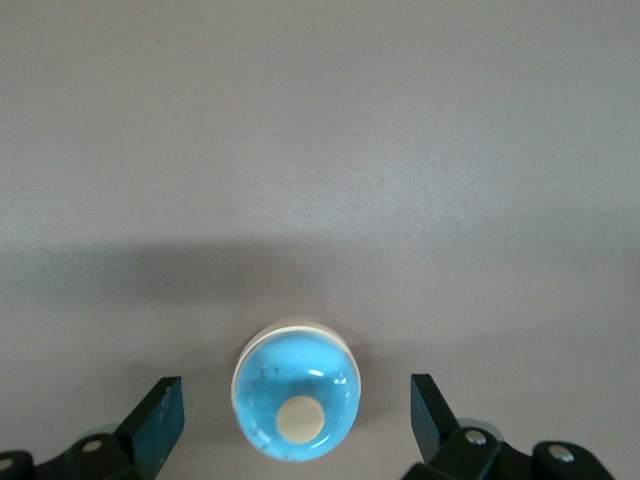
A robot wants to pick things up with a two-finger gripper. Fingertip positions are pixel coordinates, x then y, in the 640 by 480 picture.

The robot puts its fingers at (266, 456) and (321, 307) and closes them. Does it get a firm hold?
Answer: Yes

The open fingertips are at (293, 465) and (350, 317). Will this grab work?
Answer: Yes

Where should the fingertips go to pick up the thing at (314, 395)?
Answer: [[213, 383], [381, 380]]

